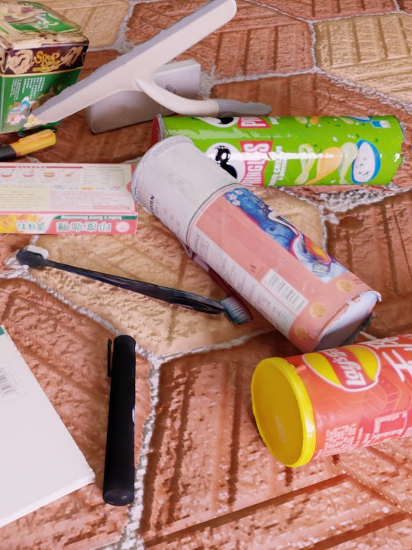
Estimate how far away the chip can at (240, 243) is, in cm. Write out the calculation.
Edge pixels: (140, 159), (356, 334)
Real span across the view ≈ 22.0 cm
Span in the image = √((356 − 140)² + (334 − 159)²) = 278 px
Focal length ≈ 700 px
Depth = focal length × real span ÷ span in the image = 700 × 22.0 ÷ 278 = 55.4 cm
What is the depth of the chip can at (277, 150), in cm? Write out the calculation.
Edge pixels: (152, 140), (403, 140)
Real span across the view ≈ 24.3 cm
Span in the image = 403 − 152 = 251 px
Depth = focal length × real span ÷ span in the image = 700 × 24.3 ÷ 251 = 67.8 cm
